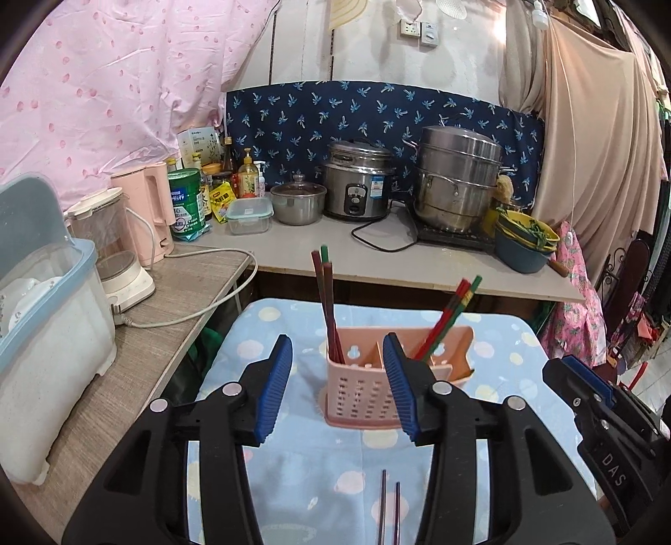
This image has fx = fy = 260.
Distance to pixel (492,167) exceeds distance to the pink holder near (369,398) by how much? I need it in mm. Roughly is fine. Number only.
346
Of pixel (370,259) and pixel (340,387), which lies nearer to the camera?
pixel (340,387)
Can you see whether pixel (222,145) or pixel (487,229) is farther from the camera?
pixel (222,145)
